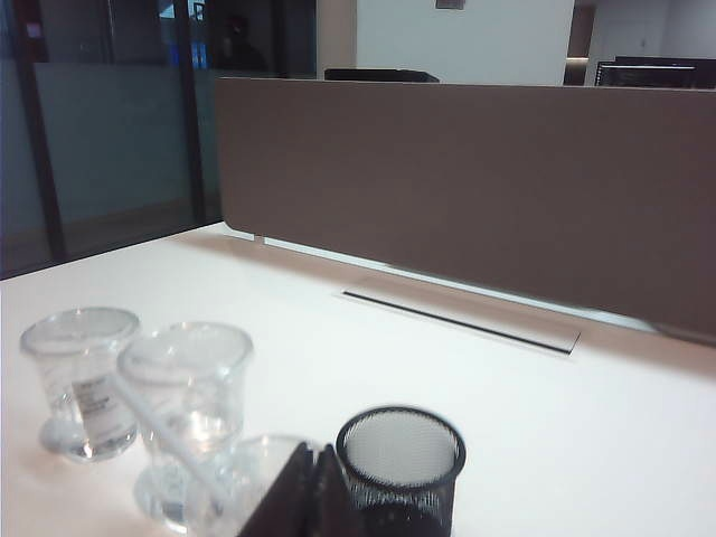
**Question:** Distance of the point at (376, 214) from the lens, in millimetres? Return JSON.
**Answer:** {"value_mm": 937}

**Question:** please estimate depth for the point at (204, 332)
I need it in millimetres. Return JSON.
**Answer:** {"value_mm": 406}

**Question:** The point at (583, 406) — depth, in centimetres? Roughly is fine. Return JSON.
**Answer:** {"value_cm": 58}

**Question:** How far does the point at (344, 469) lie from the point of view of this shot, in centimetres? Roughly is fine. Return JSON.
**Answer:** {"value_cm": 34}

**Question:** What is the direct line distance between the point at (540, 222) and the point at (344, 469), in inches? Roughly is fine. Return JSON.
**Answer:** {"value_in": 22}

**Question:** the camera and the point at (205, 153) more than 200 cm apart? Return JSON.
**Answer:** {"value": true}

